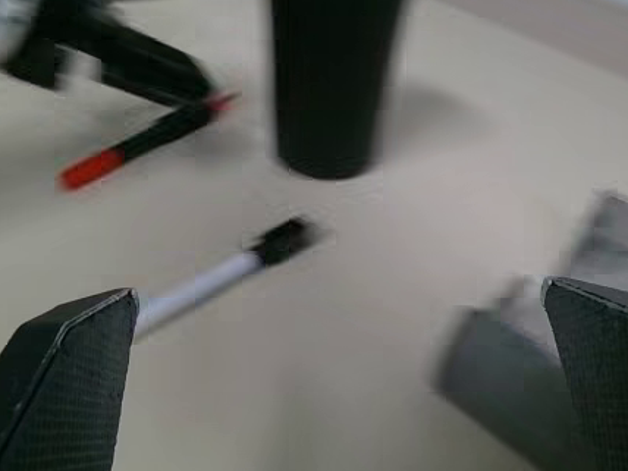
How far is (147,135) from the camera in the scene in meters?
0.327

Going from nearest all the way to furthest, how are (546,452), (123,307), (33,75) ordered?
(123,307), (546,452), (33,75)

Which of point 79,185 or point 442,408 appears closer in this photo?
point 442,408

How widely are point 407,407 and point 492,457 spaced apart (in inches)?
1.21

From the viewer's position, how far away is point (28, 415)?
0.059 meters

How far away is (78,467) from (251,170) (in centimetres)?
25.7

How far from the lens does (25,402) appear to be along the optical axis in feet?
0.194

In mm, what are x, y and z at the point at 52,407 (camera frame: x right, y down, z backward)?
(-30, 20, -64)

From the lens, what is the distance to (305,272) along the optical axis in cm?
25.1

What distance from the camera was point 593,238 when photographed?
9.36 inches

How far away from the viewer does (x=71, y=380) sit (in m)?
0.070

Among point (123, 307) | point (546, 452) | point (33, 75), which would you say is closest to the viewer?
point (123, 307)

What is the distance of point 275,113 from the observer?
0.306 metres

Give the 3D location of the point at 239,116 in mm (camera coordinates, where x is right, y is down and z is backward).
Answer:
(-47, -75, -369)

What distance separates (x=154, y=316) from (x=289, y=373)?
0.193 ft

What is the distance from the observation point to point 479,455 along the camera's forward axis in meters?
0.183

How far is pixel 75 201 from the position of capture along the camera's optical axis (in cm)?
28.7

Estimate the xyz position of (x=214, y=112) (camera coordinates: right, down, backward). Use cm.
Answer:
(-6.2, -7.7, -36.7)

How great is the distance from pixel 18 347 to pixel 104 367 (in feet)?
0.056

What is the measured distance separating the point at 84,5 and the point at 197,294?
128 mm

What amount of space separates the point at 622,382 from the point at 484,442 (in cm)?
11.8

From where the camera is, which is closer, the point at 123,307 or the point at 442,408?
the point at 123,307

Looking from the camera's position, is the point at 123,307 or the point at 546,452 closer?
the point at 123,307
